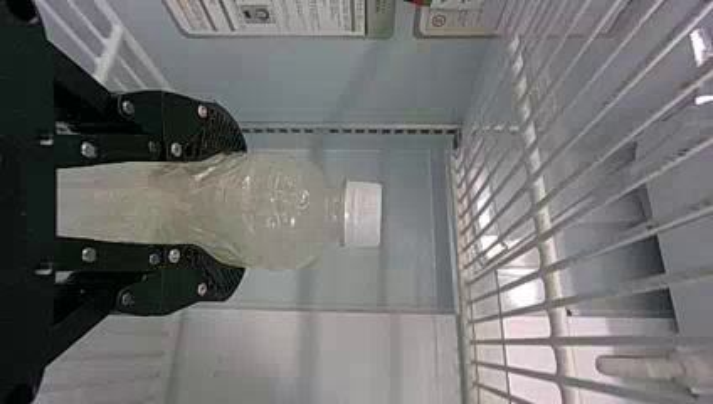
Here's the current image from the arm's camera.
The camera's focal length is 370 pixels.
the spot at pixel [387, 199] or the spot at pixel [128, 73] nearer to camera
the spot at pixel [128, 73]
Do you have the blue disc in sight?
no
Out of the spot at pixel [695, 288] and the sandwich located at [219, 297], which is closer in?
no sandwich in this image
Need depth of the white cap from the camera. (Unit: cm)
~16.4 centimeters
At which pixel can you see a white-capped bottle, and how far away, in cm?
[278, 209], 15.1 centimeters
